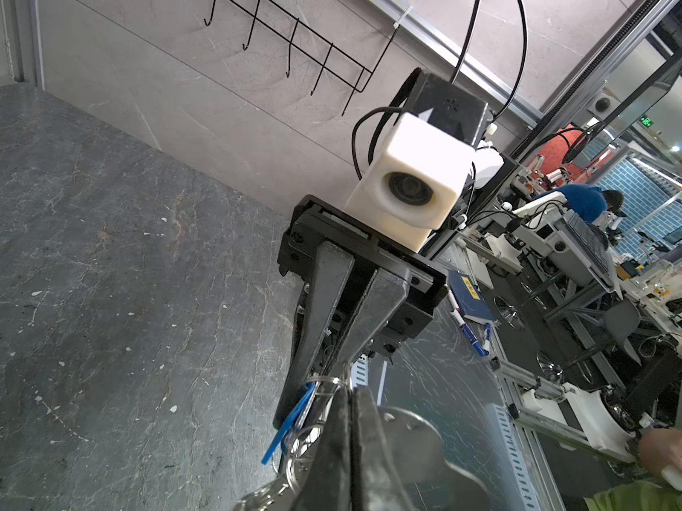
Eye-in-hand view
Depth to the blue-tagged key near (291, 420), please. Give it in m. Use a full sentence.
From the lens, the blue-tagged key near (291, 420) is about 0.118 m away.
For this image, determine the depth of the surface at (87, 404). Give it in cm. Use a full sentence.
In this image, the depth of the surface at (87, 404) is roughly 34.5 cm.
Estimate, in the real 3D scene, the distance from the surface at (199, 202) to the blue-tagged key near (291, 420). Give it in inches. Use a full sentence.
The surface at (199, 202) and the blue-tagged key near (291, 420) sit about 23.9 in from each other.
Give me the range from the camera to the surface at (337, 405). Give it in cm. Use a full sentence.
The distance from the camera to the surface at (337, 405) is 8.4 cm.
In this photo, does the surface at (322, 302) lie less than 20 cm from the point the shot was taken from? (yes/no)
yes
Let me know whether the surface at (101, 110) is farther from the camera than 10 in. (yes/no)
yes
